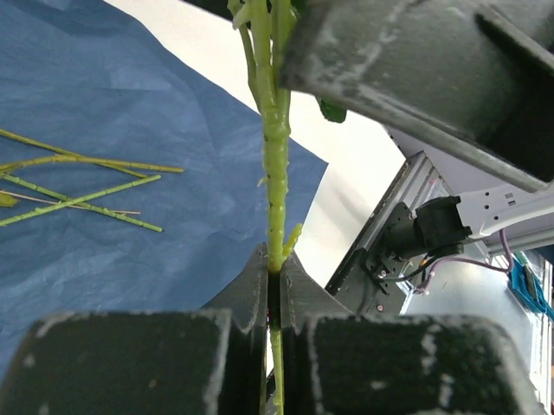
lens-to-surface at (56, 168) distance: 0.335 m
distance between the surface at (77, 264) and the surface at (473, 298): 0.728 m
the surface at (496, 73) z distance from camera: 0.076 m
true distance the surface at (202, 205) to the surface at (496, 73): 0.369 m
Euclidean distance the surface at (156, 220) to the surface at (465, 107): 0.349 m
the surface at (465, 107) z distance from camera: 0.079 m
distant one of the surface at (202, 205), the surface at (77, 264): the surface at (202, 205)
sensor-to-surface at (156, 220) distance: 0.375 m
